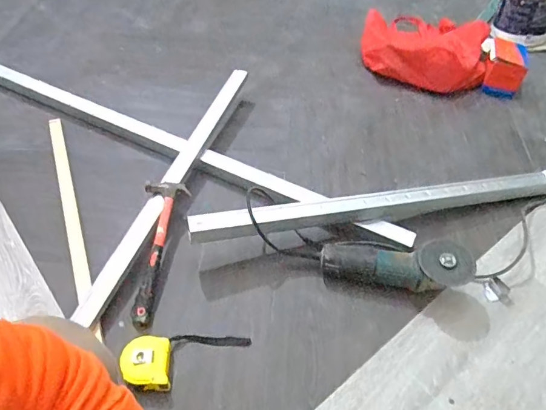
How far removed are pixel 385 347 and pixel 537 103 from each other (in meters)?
0.835

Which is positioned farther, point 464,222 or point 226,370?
point 464,222

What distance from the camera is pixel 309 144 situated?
3.498 feet

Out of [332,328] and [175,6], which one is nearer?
[332,328]

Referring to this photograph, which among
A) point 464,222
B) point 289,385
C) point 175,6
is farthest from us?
point 175,6

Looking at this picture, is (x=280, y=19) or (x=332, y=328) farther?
(x=280, y=19)

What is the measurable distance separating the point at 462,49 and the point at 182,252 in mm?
892

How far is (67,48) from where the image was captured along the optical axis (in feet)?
4.233

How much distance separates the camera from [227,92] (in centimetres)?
108.5

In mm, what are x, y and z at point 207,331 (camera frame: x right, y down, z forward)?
(-114, 221, 770)

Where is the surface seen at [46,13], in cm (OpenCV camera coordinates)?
(-69.6, -58.9, 135.7)

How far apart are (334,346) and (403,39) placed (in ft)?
3.374

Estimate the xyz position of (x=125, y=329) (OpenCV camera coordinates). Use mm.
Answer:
(-258, 217, 769)

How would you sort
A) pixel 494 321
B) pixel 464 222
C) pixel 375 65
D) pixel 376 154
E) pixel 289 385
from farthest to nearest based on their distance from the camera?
pixel 375 65 → pixel 376 154 → pixel 464 222 → pixel 494 321 → pixel 289 385

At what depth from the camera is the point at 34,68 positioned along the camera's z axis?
1.276m

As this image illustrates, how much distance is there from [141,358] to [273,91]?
771mm

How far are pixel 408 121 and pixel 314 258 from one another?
511 mm

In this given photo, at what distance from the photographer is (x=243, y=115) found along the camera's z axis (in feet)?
3.762

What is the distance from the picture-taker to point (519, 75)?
1.167 metres

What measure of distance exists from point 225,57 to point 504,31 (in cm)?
86.6

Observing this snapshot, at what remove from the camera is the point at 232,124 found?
1128mm

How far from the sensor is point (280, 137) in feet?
3.560

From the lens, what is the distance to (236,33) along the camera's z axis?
4.440 ft
